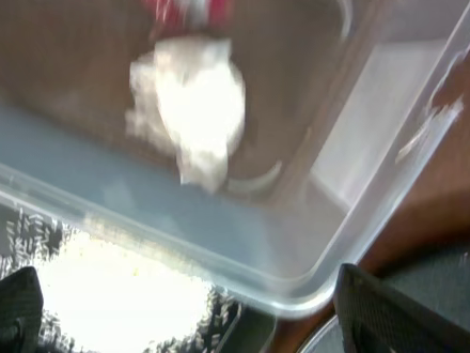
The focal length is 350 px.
breadth of the white tissue wad located at column 186, row 116 (centimeters): 7.6
the white tissue wad located at column 186, row 116 distance from viewpoint (centimeters): 21.9
